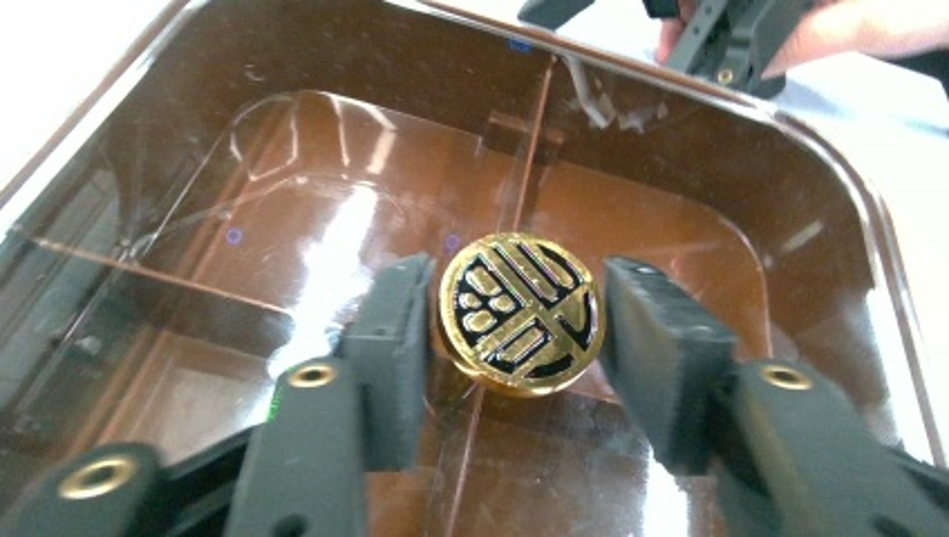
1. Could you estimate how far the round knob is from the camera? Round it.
Roughly 4 inches.
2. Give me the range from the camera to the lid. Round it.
Somewhere near 7 inches.
